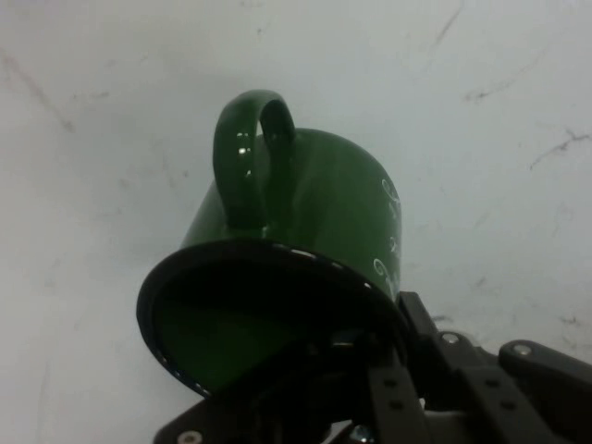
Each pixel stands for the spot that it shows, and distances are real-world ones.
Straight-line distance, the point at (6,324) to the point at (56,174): 10.0 cm.
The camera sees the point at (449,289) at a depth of 30.2 cm.
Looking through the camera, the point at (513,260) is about 29.5 cm away.
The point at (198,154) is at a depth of 30.9 cm.
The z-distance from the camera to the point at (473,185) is 29.1 cm.
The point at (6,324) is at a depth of 34.4 cm.
